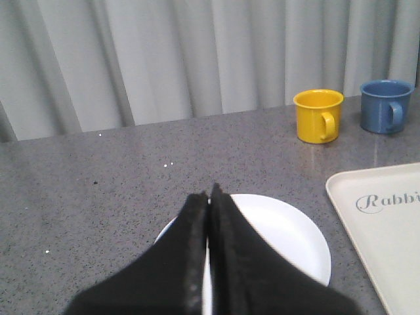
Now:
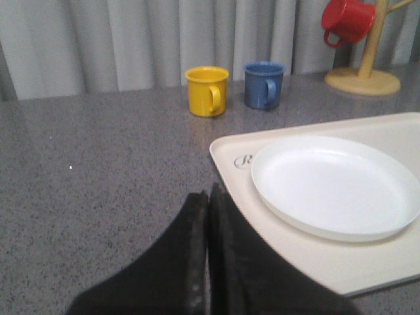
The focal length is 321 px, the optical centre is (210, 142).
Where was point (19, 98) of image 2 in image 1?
[136, 123]
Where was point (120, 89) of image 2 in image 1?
[224, 111]
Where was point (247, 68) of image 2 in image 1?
[365, 88]
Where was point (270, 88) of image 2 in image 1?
[396, 112]
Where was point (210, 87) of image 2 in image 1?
[322, 113]
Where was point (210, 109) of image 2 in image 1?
[322, 136]
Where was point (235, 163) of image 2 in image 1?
[358, 204]
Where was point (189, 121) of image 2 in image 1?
[298, 148]
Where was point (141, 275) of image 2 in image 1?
on the gripper
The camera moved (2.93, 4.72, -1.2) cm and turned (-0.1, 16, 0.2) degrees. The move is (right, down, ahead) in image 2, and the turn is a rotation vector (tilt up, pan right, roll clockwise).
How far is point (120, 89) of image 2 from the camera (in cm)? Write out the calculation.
In image 1: (224, 111)
Lens distortion: small
Corrected for the turn = (224, 111) rotated by (0.1, -16, -0.2) degrees = (133, 110)
Parallax in y = 110 - 89 = 21 px
Pixels from centre = 110 - 142 = -32 px
Depth = (focal length × move down - pixels from centre × move ahead) / parallax = (321 × 4.72 - (-32) × (-1.2)) / 21 = (1515.12 - 38.4) / 21 = 1476.72 / 21 = 70.3 cm
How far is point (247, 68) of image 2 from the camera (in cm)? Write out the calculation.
In image 1: (365, 88)
Lens distortion: small
Corrected for the turn = (365, 88) rotated by (0.1, -16, -0.2) degrees = (265, 92)
Parallax in y = 92 - 68 = 24 px
Pixels from centre = 92 - 142 = -50 px
Depth = (focal length × move down - pixels from centre × move ahead) / parallax = (321 × 4.72 - (-50) × (-1.2)) / 24 = (1515.12 - 60) / 24 = 1455.12 / 24 = 60.6 cm
